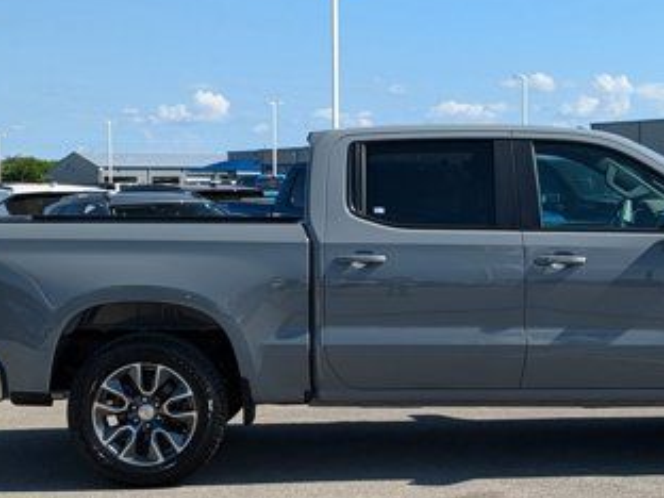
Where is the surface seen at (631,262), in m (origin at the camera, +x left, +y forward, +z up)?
(-1.68, 7.20, -0.08)

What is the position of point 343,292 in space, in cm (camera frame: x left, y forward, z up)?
(-7, 728, -24)

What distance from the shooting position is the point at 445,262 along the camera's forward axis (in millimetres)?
7261

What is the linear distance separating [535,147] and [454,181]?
517mm

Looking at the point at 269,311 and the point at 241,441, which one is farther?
the point at 241,441

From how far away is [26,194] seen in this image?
63.4ft

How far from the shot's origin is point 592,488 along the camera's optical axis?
7114mm

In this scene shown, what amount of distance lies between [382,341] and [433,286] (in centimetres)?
42

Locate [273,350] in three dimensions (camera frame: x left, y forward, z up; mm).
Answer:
(325, 7336, -568)

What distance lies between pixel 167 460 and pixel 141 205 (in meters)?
6.96

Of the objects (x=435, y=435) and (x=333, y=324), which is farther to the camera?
(x=435, y=435)

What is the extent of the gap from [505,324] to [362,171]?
1.22 metres

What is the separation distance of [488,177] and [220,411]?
203 cm

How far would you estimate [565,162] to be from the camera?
295 inches

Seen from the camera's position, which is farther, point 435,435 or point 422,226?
point 435,435

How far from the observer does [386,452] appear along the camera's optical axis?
833cm

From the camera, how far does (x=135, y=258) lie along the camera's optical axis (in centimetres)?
736

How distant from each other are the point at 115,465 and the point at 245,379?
855 mm

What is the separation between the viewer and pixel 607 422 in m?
9.21

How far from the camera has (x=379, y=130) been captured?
7.65m

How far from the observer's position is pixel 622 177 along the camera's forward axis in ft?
24.5
